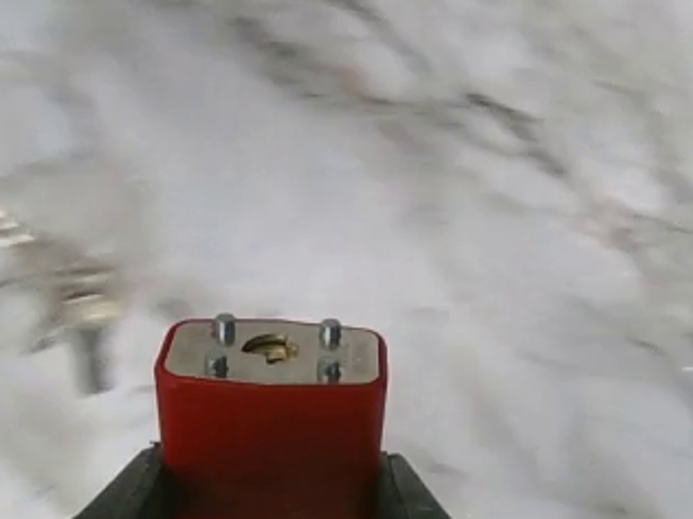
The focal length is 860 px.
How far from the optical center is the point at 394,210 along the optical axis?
222 mm

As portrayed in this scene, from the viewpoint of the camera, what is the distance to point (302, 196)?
0.22 metres

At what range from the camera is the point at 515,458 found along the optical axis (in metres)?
0.24

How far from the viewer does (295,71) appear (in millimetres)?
212

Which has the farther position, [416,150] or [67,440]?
[67,440]

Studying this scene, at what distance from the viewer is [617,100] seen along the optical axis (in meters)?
0.20

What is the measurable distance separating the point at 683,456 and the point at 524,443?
43 mm

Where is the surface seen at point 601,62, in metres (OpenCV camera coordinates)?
(0.057, -0.043, 0.201)

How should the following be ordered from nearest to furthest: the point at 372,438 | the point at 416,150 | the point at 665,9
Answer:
the point at 372,438 → the point at 665,9 → the point at 416,150

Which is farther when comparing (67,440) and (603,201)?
(67,440)

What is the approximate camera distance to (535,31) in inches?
7.88

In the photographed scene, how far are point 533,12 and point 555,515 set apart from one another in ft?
0.46

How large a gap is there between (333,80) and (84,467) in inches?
5.89

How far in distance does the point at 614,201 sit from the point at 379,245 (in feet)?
0.19

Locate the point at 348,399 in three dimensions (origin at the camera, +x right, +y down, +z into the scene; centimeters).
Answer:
(0.0, 2.0, 12.0)

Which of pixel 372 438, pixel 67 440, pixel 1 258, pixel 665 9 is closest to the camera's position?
pixel 372 438

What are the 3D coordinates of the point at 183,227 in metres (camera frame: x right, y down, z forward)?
(-0.044, -0.008, 0.232)

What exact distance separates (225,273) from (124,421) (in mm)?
64

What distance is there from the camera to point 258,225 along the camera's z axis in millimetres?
229

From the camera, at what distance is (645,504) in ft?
0.80

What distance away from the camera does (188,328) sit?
130 millimetres

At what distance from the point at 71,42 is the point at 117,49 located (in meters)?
0.01
